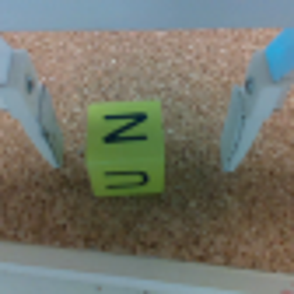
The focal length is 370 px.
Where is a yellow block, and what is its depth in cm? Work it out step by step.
Pixel: (124, 152)
Edge pixels: (89, 148), (162, 148)
Apparent size = 162 - 89 = 73 px
Physical size ≈ 3.0 cm
Depth = focal length * physical size / apparent size = 370 * 3.0 / 73 = 15.2 cm
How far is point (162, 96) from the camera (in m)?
0.226
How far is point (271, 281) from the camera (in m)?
0.173
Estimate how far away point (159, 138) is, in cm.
15.2
